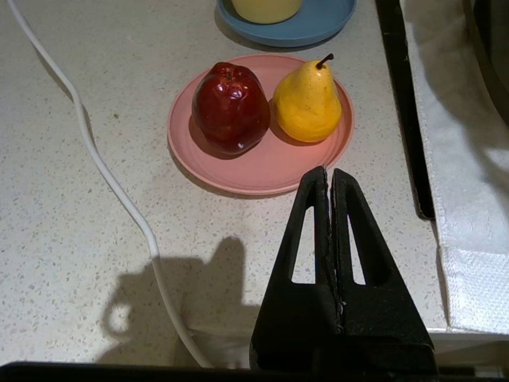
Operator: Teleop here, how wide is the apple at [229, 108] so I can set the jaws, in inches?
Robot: 2.8
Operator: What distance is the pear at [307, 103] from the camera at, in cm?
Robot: 32.1
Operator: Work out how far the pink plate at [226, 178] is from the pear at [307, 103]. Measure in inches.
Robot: 4.1
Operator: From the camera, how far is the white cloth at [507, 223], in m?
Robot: 0.313
